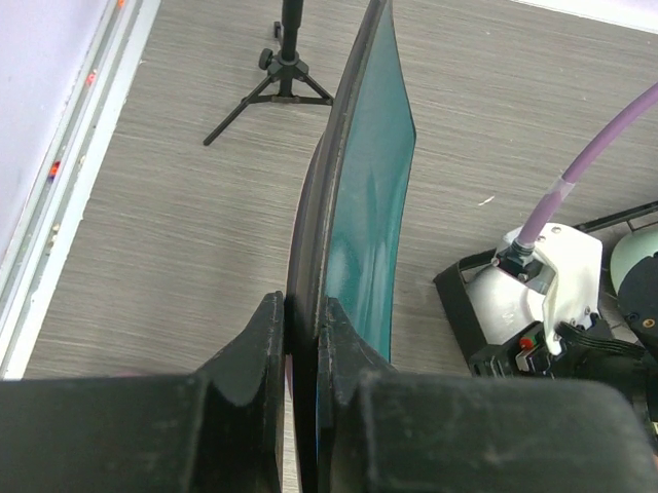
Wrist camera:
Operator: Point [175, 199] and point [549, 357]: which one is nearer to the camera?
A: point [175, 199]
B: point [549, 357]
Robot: B
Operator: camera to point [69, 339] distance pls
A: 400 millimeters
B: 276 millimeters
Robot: A
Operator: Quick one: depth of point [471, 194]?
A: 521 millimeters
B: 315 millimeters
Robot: A
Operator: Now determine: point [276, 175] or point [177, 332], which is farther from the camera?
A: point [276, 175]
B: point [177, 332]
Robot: A
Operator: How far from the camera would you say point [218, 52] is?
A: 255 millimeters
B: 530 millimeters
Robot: B
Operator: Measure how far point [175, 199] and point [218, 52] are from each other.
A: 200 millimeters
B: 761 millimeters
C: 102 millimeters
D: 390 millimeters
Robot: A
